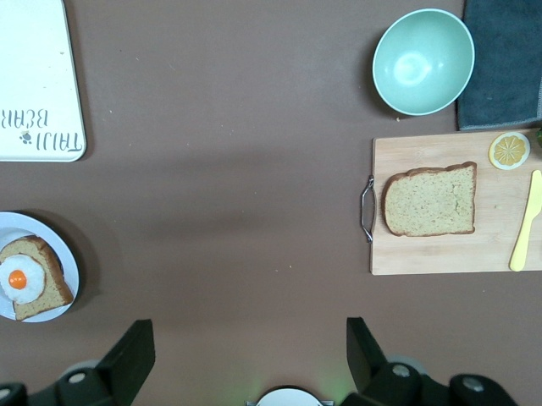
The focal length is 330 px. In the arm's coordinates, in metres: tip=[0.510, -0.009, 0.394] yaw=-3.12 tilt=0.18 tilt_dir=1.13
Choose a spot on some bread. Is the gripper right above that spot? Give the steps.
Bread: at (428, 202)
Going straight down, the gripper lands at: (282, 175)
Gap right in the image ≈ 0.229 m
Gap up in the image ≈ -0.038 m
Image right, in the arm's axes = (cos(yaw), sin(yaw)) = (cos(-3.12), sin(-3.12)) = (-1.000, -0.022)
Image up, in the arm's axes = (-sin(yaw), cos(yaw)) = (0.022, -1.000)
Move = gap right · image right + gap up · image up = 0.229 · (-1.000, -0.022) + (-0.038) · (0.022, -1.000) = (-0.230, 0.033) m
Goal = tip + move = (0.510, -0.009) + (-0.230, 0.033) = (0.280, 0.024) m
Distance to move = √((-0.230)² + 0.033²) = 0.232 m
Lined up (within 0.02 m)? 0.232 ≥ 0.02, so no
